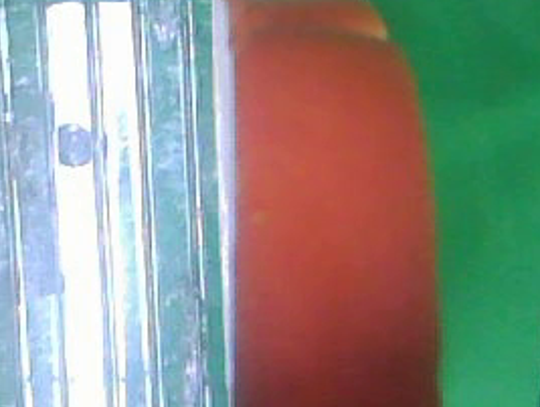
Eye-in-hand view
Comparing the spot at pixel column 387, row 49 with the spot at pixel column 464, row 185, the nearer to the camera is the spot at pixel column 387, row 49.
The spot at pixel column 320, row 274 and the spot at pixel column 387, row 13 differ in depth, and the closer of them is the spot at pixel column 320, row 274.
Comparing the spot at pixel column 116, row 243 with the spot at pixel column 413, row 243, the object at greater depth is the spot at pixel column 116, row 243.
